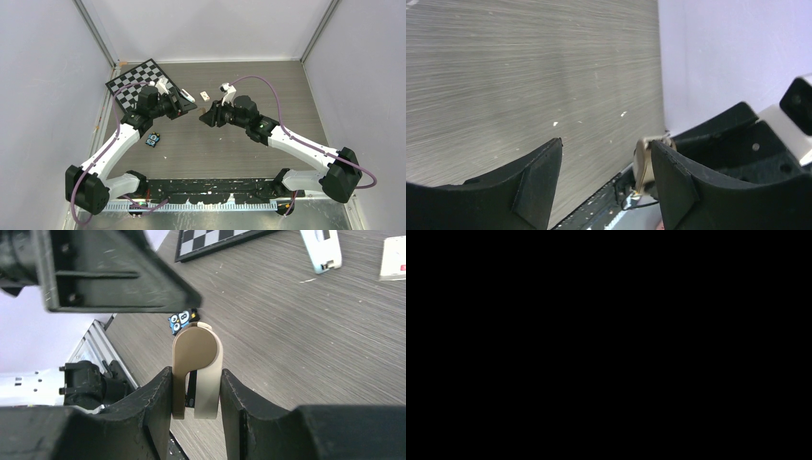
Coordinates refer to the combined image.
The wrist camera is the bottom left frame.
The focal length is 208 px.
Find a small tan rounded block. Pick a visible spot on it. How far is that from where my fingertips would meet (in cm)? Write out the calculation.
Where the fingertips would meet: at (196, 372), depth ~ 14.9 cm
Small tan rounded block: at (196, 359), depth ~ 12.3 cm
Ahead = object depth - fingertip depth = 12.3 - 14.9 = -2.6 cm
Right of the fingertips ~ 0.1 cm
Down from the fingertips ~ -1.1 cm
Total distance = sqrt(ahead**2 + right**2 + down**2) = sqrt((-2.6)**2 + 0.1**2 + (-1.1)**2) = 2.8 cm
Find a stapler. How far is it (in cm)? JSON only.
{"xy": [322, 249], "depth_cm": 31.4}
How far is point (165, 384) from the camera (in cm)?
11.1
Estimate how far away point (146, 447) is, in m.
0.071
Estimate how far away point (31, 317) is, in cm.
57.0
